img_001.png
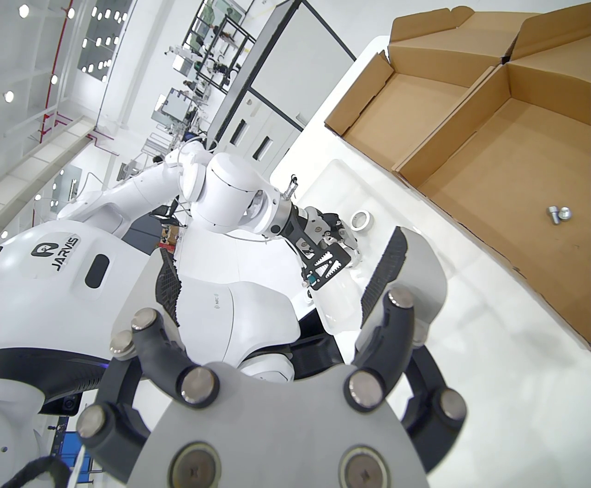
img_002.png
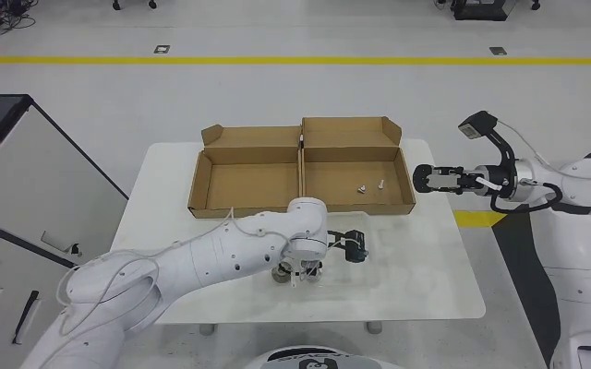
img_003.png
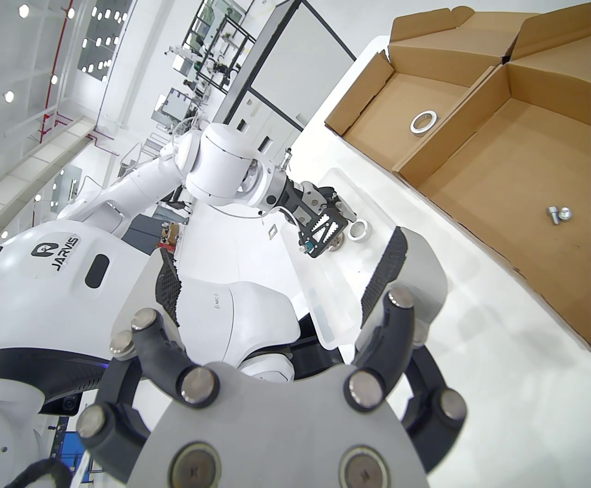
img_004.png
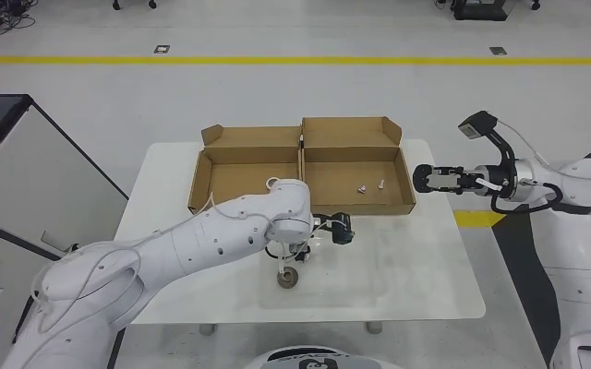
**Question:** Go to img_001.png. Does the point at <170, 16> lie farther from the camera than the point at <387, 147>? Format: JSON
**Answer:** {"result": true}

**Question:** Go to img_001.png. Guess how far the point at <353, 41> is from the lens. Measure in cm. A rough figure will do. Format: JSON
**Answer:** {"result_cm": 212}

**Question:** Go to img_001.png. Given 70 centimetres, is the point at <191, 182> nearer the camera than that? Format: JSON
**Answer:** {"result": true}

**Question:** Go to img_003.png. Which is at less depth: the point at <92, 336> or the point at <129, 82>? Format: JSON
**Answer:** {"result": "point at <92, 336>"}

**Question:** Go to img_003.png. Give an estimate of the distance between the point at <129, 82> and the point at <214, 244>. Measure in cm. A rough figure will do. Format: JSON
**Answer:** {"result_cm": 481}

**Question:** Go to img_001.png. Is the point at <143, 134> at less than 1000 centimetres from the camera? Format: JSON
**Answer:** {"result": true}

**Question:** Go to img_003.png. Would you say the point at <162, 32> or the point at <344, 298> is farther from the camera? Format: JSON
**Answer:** {"result": "point at <162, 32>"}

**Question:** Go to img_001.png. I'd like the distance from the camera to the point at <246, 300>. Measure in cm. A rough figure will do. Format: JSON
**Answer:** {"result_cm": 53}

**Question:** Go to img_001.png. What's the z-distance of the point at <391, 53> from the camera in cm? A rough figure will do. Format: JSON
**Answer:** {"result_cm": 51}

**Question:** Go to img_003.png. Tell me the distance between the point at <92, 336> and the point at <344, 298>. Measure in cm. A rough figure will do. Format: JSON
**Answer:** {"result_cm": 43}

